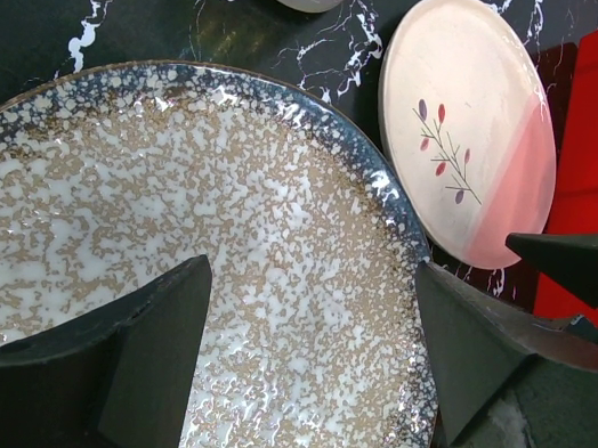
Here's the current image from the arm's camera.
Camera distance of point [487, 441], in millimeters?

85 millimeters.

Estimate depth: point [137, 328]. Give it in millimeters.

91 millimeters.

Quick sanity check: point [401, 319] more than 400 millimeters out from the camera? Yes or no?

No.

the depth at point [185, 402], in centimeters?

12.5 centimeters.

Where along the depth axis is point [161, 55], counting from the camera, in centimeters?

21.4 centimeters.

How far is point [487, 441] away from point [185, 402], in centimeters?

7.9 centimeters.

